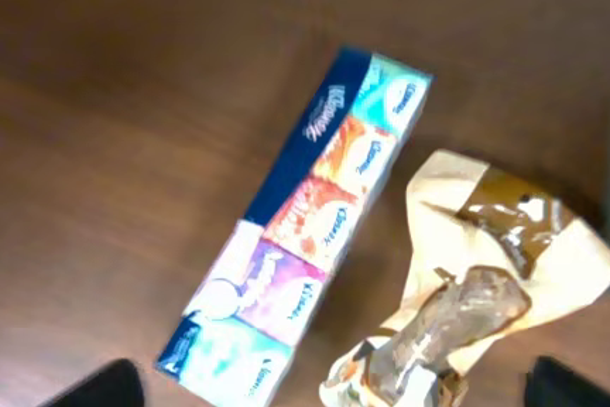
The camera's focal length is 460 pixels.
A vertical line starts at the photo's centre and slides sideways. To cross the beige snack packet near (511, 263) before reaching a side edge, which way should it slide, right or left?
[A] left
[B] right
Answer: [B] right
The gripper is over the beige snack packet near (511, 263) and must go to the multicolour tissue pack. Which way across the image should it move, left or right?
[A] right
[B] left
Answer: [B] left
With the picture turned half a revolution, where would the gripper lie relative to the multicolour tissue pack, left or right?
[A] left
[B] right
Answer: [A] left
